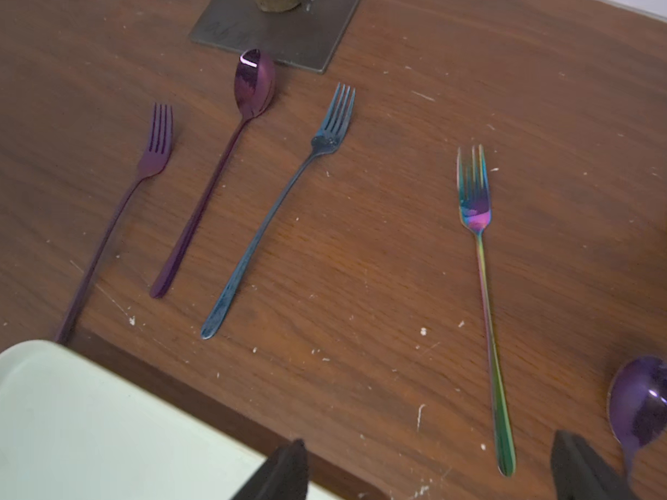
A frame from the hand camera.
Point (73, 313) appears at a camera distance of 0.345m.
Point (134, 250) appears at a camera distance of 0.350m.
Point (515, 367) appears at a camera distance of 0.226m.
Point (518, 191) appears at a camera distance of 0.262m.
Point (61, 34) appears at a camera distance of 0.485m.
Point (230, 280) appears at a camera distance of 0.308m.
